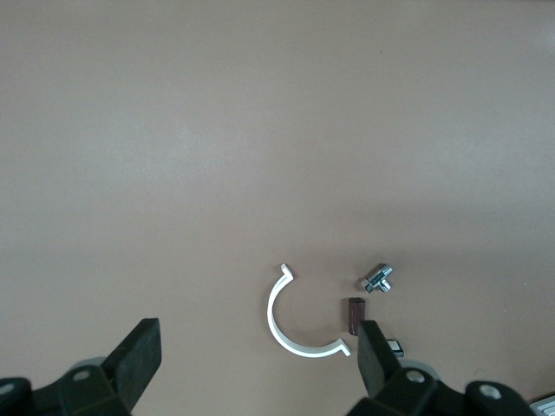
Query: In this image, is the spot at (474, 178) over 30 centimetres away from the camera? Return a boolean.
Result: true
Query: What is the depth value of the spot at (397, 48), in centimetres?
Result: approx. 56.6 centimetres
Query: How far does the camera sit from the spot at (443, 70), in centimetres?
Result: approx. 56.8 centimetres
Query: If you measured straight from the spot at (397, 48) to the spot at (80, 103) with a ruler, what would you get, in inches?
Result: approx. 21.9 inches
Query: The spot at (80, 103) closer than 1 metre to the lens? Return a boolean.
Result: true
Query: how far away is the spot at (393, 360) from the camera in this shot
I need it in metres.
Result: approx. 0.116 metres
